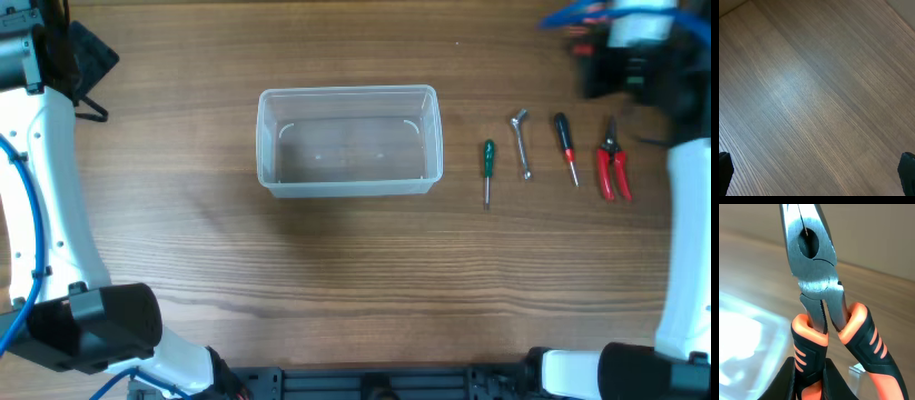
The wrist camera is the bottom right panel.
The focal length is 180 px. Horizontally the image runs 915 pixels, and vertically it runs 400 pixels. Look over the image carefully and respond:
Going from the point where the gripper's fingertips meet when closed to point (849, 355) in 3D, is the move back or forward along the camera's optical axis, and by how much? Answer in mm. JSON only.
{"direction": "forward", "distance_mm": 333}

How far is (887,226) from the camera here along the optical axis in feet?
1.30

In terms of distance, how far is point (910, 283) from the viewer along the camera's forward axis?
51.1 centimetres

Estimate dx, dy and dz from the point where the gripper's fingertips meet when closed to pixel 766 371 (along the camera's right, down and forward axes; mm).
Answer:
(-116, 131, 321)

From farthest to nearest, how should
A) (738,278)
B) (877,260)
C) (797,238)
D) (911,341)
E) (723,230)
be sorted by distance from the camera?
(723,230) > (738,278) > (877,260) > (911,341) > (797,238)

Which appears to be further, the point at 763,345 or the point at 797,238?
the point at 763,345

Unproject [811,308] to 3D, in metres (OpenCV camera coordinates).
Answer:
(-0.002, 0.003, 0.071)

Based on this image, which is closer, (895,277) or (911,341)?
(911,341)

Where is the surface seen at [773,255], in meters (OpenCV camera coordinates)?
(-0.143, -0.151, 0.575)

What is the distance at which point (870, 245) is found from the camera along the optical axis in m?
0.46

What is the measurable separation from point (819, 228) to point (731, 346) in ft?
1.52

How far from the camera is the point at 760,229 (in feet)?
1.84

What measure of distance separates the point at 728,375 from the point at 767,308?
0.634 ft

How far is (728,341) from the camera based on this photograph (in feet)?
1.48

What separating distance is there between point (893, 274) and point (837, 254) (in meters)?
0.17

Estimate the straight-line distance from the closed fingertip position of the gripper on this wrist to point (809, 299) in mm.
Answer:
43

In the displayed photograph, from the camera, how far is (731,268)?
1.832 ft

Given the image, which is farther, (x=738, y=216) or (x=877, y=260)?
(x=738, y=216)

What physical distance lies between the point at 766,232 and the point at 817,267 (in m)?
0.56

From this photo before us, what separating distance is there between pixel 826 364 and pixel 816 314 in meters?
0.03

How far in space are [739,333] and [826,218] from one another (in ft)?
1.21

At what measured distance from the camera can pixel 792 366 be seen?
0.08 metres

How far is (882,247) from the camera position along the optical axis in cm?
45.3

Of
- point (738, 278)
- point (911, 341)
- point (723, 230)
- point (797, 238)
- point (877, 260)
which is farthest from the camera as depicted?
point (723, 230)

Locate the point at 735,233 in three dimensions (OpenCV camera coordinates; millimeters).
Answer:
(-297, -249, 622)

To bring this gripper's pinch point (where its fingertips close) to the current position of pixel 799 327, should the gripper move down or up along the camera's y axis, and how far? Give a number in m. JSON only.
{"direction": "up", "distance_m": 0.024}

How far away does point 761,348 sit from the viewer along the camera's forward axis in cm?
44.1
